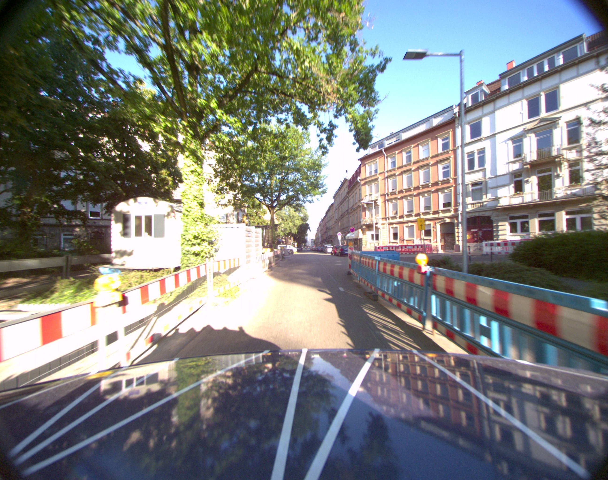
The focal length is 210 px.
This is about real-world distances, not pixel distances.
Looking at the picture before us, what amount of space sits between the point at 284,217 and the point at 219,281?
52.5 meters

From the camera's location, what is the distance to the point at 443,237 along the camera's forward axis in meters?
25.2

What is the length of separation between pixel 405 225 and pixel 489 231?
28.9 ft

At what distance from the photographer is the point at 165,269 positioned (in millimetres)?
7215

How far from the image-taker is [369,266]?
6294 millimetres

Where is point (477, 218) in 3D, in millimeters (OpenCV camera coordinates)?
(18156, -2492, 22456)

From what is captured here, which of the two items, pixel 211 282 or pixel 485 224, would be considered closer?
pixel 211 282

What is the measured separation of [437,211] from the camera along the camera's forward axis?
25436mm

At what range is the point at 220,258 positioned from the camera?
25.0 feet

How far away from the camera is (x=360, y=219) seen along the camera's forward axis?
119 ft

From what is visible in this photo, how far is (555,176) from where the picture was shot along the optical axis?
17.9m

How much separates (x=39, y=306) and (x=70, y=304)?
76 centimetres

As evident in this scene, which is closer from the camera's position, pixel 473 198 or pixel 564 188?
pixel 564 188

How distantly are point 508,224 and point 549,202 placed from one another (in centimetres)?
331

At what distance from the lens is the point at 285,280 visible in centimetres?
941

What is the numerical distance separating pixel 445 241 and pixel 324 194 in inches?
603

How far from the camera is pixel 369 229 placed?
110 feet

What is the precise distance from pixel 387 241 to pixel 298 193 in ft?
58.8

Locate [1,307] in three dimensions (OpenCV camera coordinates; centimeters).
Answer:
(-746, 160, 525)

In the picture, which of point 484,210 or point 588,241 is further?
point 484,210

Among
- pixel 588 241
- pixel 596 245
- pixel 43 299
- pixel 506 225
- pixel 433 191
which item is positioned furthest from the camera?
pixel 433 191

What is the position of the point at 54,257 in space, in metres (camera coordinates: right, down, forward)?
(-10.82, 0.66, 9.23)

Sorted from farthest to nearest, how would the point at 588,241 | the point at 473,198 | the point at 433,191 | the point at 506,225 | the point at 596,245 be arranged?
1. the point at 433,191
2. the point at 473,198
3. the point at 506,225
4. the point at 588,241
5. the point at 596,245
